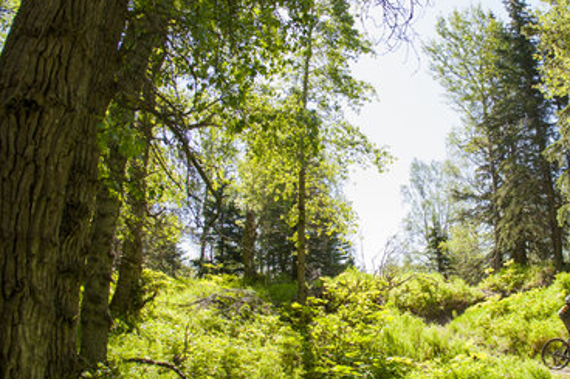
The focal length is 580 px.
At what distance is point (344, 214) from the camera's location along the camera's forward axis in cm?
1533

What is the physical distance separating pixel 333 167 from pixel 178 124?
32.8 feet

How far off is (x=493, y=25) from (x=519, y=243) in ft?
30.3

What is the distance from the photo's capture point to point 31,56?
12.6 ft

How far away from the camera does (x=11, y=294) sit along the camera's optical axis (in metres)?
3.55

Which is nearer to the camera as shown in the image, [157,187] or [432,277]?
[157,187]

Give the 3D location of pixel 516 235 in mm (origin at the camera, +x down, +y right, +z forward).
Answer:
(1881, 9312, 21928)

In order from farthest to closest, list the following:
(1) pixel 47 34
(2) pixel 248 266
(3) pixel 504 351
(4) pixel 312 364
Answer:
(2) pixel 248 266 → (3) pixel 504 351 → (4) pixel 312 364 → (1) pixel 47 34

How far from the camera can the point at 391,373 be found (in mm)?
8893

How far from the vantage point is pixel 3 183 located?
12.0ft

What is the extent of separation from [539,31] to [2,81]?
12.5 metres

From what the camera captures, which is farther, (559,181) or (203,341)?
(559,181)

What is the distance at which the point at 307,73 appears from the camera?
15562 mm

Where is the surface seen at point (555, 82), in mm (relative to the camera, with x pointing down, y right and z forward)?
(-2514, 6317, 12554)

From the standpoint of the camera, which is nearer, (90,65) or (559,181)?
(90,65)

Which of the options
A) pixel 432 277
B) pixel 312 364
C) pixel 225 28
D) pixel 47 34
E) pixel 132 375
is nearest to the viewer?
pixel 47 34

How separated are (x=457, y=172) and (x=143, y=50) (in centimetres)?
2566

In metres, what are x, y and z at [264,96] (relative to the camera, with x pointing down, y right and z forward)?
(-1.72, -0.30, 11.03)

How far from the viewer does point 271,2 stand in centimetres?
503

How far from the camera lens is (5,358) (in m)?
3.49

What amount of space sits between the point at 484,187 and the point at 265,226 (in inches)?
511

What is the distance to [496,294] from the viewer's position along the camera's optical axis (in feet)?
54.1

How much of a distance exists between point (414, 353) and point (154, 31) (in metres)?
8.06
